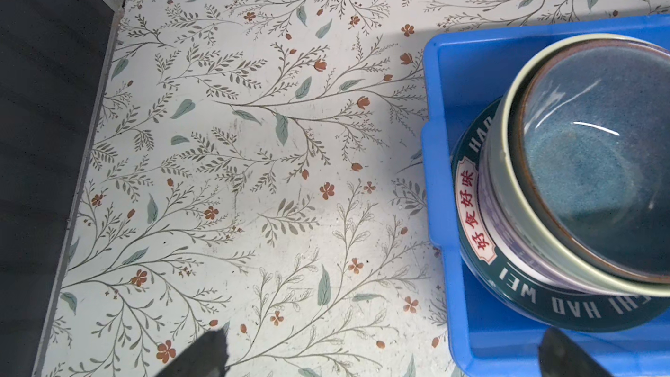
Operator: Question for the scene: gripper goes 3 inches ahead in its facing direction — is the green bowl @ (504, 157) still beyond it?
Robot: Yes
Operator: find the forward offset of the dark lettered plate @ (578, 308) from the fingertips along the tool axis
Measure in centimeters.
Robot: Approximately 11.2 centimeters
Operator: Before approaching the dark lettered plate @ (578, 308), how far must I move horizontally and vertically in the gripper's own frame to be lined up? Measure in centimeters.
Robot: 15.7 centimeters right, then 11.7 centimeters down
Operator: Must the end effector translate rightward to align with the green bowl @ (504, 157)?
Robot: Yes
